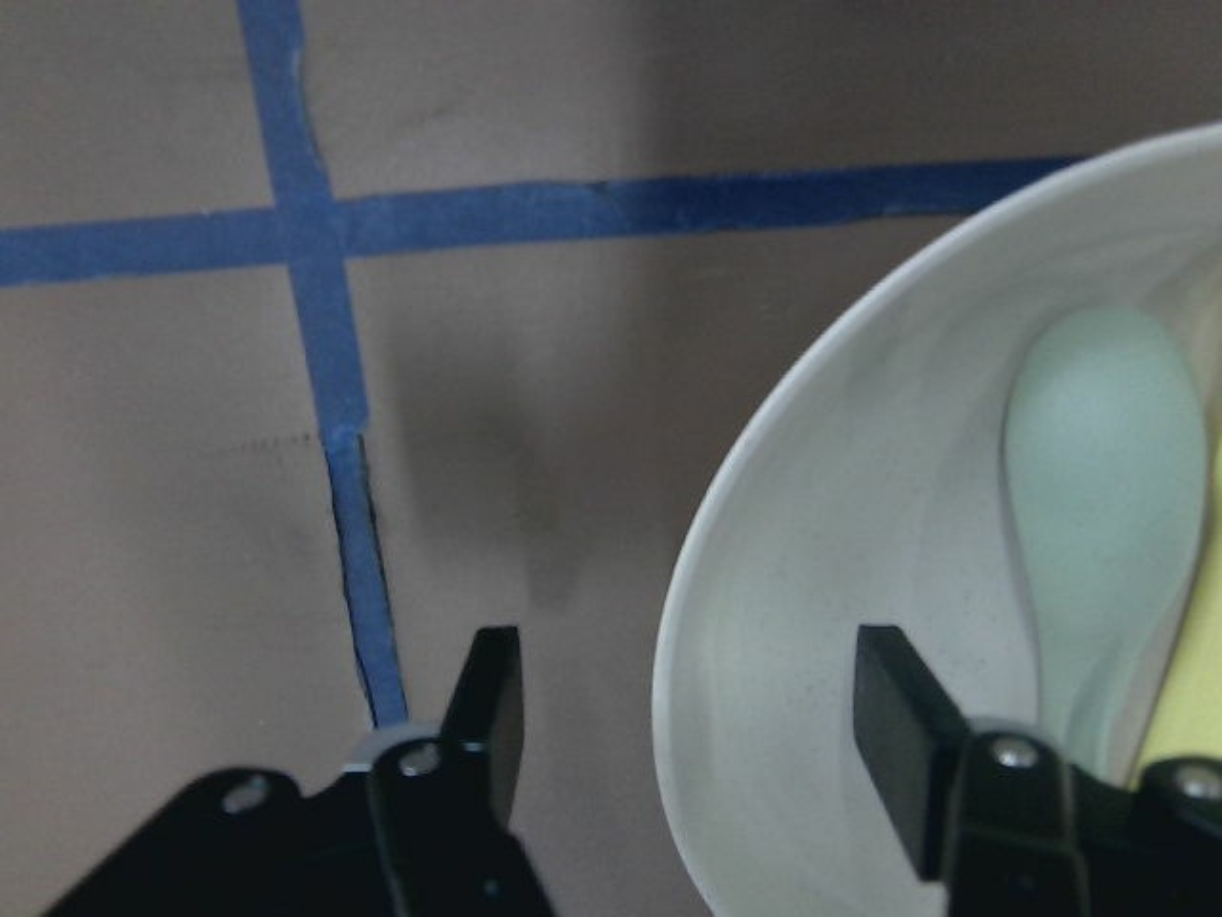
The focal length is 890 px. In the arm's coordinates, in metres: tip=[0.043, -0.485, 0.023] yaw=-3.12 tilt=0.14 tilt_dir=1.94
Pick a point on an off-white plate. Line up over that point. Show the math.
Off-white plate: pixel (854, 507)
Where the gripper would land: (689, 663)
Offset right in the picture ≈ 0.033 m
Offset up in the picture ≈ 0.022 m
Picture right, in the arm's axes = (cos(yaw), sin(yaw)) = (cos(-3.12), sin(-3.12)) = (-1.000, -0.022)
Picture up, in the arm's axes = (-sin(yaw), cos(yaw)) = (0.022, -1.000)
Move = offset right * picture right + offset up * picture up = 0.033 * (-1.000, -0.022) + 0.022 * (0.022, -1.000) = (-0.033, -0.023) m
Goal = tip + move = (0.043, -0.485) + (-0.033, -0.023) = (0.010, -0.508) m
Distance to move = sqrt((-0.033)^2 + (-0.023)^2) = 0.040 m
Already lined up (within 0.02 m)? 0.040 >= 0.02, so no
